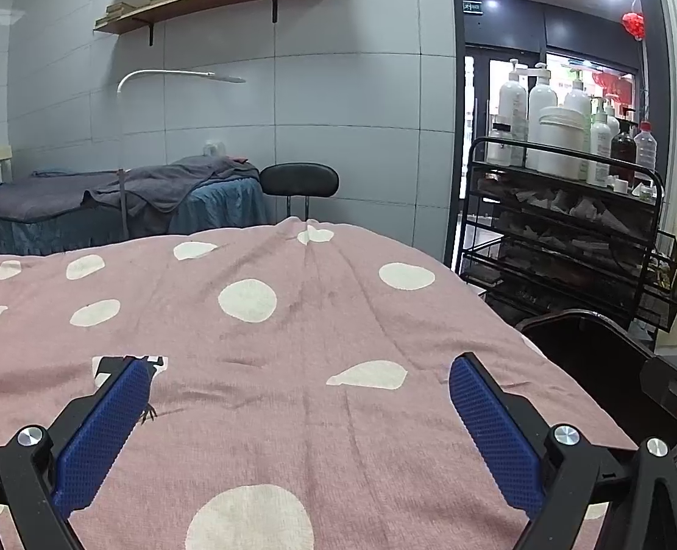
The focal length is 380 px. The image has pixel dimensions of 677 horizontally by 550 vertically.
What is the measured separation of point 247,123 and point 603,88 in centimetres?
459.9

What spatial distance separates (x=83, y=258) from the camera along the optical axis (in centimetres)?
54.0

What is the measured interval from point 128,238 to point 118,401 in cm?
104.8

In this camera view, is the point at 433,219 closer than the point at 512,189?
No

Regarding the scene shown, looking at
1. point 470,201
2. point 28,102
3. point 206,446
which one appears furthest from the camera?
point 28,102

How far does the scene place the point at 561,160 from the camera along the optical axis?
69.3cm

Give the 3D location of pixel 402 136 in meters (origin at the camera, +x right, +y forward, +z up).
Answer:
(0.256, 1.367, 0.530)

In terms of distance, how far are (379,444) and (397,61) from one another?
55.27 inches

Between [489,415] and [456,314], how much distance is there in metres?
0.296

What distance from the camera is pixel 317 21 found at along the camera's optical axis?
1.255 metres

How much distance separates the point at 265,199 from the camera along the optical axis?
1486 mm

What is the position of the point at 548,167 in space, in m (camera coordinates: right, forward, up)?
(0.478, 0.724, 0.231)

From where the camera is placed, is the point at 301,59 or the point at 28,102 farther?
the point at 28,102

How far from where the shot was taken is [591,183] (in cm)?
68.2

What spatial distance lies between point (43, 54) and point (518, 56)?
184.07 inches

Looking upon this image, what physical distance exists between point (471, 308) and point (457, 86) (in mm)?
1170

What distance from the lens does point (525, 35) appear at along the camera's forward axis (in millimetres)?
3348

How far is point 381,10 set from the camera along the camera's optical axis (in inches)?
46.60

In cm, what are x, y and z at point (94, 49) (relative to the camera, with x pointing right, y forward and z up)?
(-136.5, 149.8, 128.1)

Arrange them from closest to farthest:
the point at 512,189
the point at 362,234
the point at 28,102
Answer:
the point at 362,234 < the point at 512,189 < the point at 28,102

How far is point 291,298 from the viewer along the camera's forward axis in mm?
444

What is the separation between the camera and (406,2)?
3.765 ft

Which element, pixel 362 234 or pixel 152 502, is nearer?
pixel 152 502
